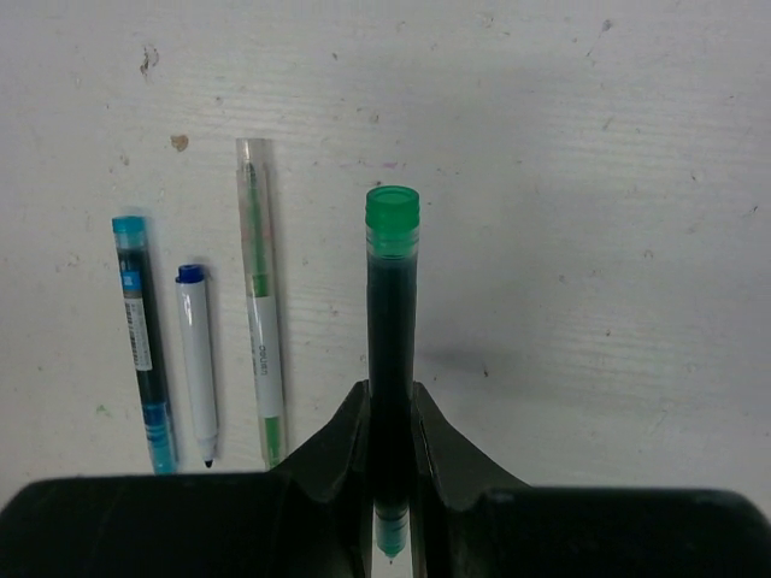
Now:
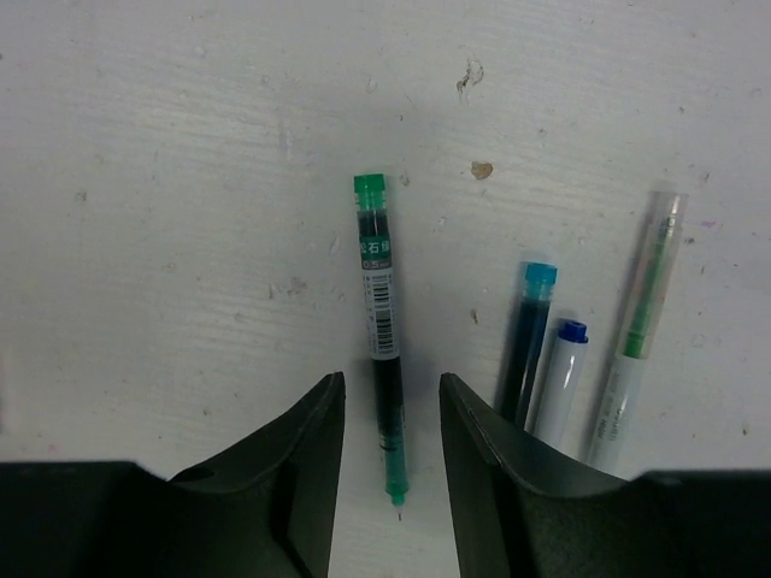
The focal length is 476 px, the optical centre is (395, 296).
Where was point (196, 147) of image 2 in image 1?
out of view
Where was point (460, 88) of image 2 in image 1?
[144, 71]
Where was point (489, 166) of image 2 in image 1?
[185, 138]
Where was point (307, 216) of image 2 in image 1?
[64, 199]
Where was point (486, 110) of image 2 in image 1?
[168, 87]
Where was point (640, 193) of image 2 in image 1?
[319, 143]
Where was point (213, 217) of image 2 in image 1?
[2, 208]
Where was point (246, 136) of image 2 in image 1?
[4, 139]
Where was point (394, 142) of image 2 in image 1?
[108, 128]
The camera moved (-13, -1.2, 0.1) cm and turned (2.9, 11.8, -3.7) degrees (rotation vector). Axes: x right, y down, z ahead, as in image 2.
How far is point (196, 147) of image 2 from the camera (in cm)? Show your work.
Same point in image 1: out of view, so can't triangulate
Depth by eye ≈ 14.5 cm
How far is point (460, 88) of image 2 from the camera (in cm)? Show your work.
Same point in image 1: (144, 71)
Lens distortion: small
Without the rotation = (144, 71) rotated by (-2.9, -11.8, 3.7) degrees = (27, 50)
Disparity in x = 27 − 460 = -433 px
Pixels from centre = 27 − 395 = -368 px
Depth = (focal length × move right − pixels from centre × move ahead) / disparity = (476 × (-13) − (-368) × 0.1) / (-433) = (-6188 − (-36.8)) / (-433) = -6151.2 / (-433) = 14.2 cm
